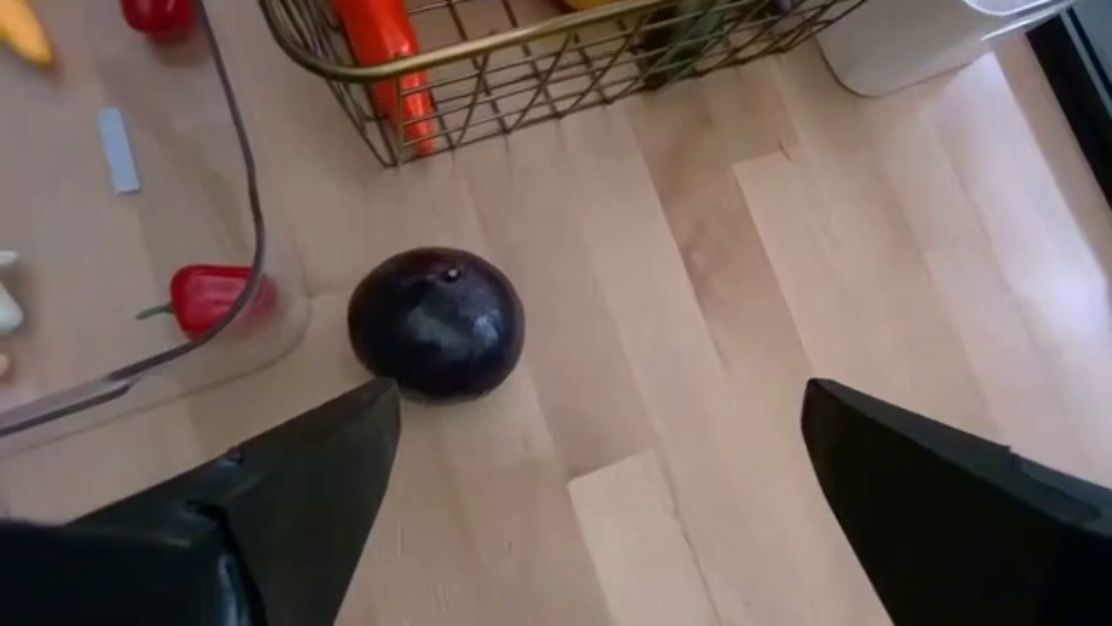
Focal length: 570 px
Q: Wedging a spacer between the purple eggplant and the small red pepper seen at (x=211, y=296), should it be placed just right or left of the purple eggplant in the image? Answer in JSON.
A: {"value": "left"}
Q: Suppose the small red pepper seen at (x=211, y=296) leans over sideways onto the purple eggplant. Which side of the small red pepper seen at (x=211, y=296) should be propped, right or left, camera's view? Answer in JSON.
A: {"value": "right"}
